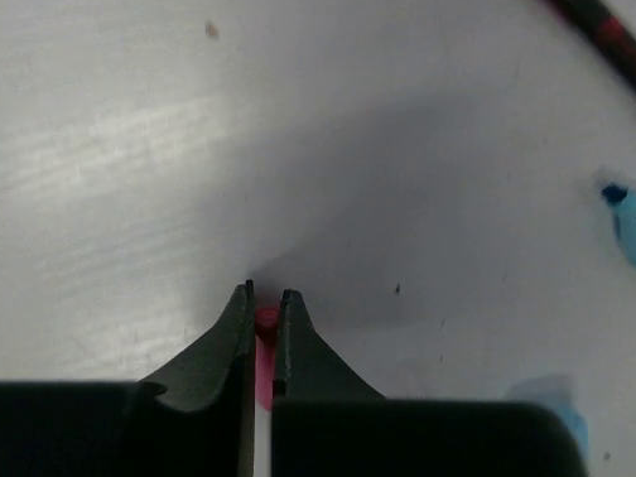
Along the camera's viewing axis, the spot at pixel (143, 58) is 5.1in out.
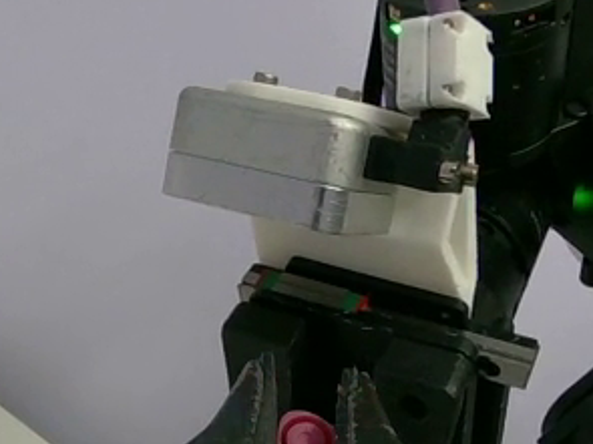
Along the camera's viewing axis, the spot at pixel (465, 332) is 7.5in out.
